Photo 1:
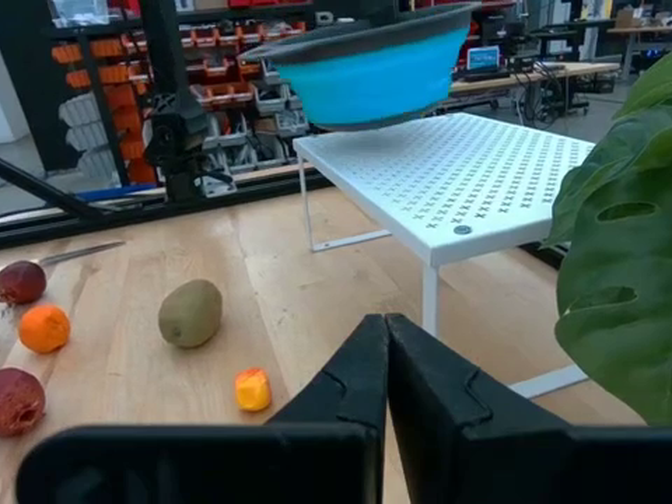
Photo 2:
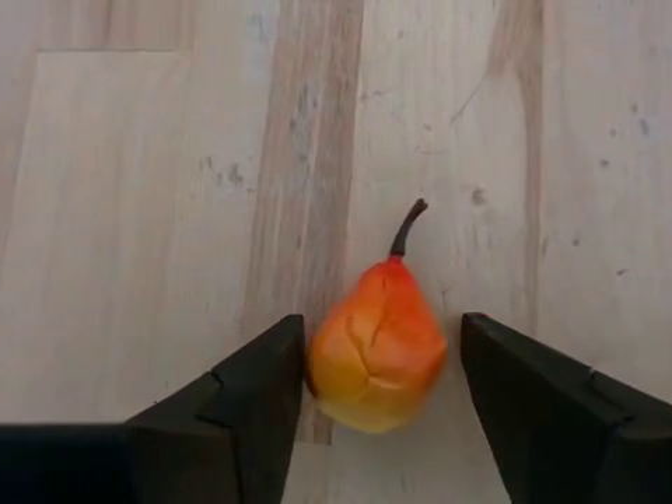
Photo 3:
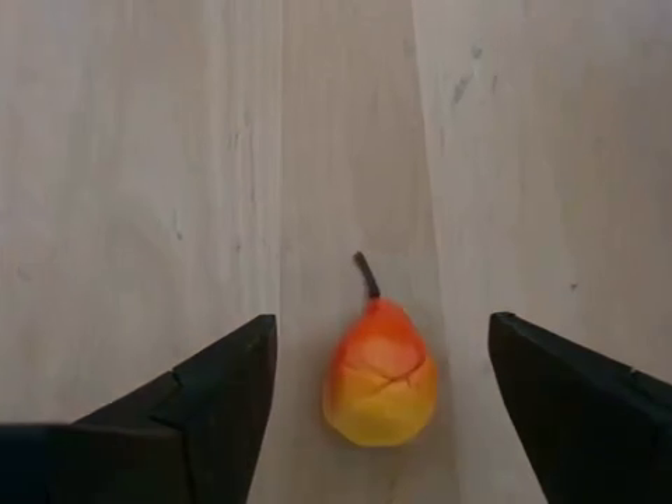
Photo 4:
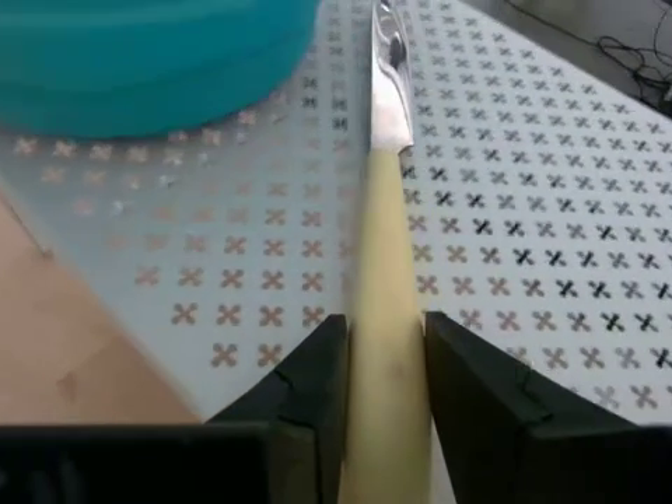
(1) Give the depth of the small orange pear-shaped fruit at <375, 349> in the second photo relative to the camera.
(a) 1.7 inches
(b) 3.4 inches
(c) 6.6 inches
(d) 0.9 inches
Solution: (b) 3.4 inches
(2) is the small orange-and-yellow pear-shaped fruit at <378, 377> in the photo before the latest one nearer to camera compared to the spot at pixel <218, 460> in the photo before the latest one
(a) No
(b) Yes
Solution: (a) No
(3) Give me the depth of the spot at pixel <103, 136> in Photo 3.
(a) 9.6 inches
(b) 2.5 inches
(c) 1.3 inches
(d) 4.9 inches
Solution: (d) 4.9 inches
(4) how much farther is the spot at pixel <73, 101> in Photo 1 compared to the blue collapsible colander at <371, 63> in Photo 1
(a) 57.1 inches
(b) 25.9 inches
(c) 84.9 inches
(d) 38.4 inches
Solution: (c) 84.9 inches
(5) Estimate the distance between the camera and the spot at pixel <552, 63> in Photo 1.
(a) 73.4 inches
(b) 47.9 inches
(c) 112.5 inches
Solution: (c) 112.5 inches
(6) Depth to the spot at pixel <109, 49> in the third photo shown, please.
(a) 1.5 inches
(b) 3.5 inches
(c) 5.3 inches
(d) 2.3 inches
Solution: (c) 5.3 inches
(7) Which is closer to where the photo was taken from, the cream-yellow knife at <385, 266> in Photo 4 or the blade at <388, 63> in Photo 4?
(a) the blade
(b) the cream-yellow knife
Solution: (b) the cream-yellow knife
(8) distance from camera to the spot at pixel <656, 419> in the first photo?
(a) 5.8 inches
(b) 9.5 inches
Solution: (a) 5.8 inches
